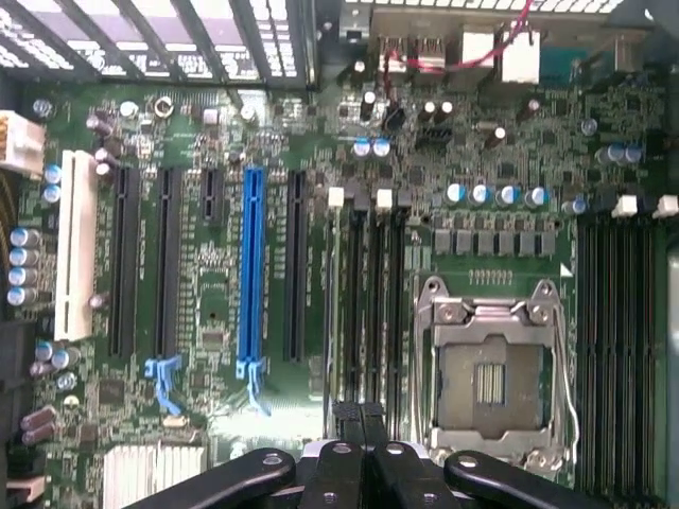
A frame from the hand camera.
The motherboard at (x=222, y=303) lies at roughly 7.9 inches from the camera.
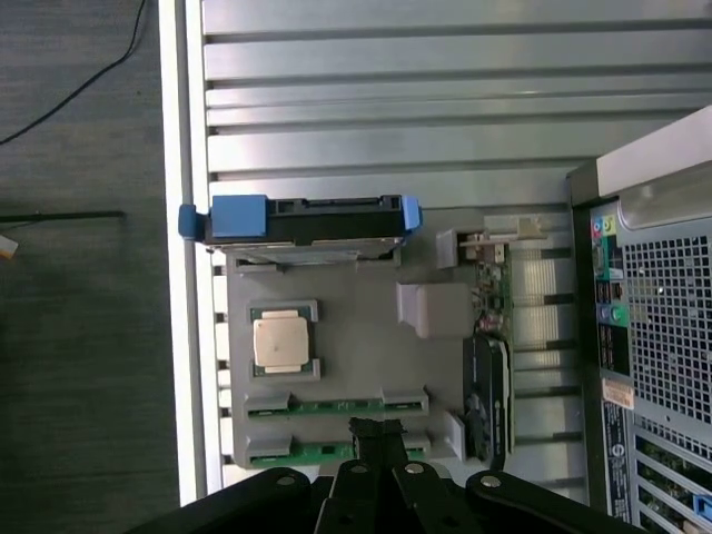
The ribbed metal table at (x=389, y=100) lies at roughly 14.9 inches from the camera.
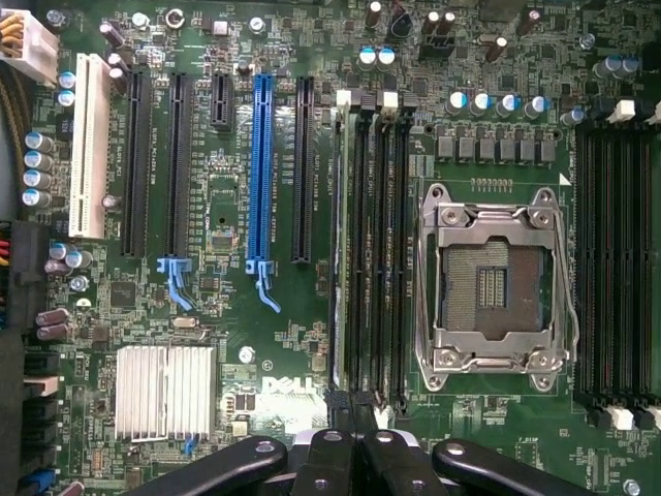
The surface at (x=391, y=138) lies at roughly 8.0 inches from the camera.
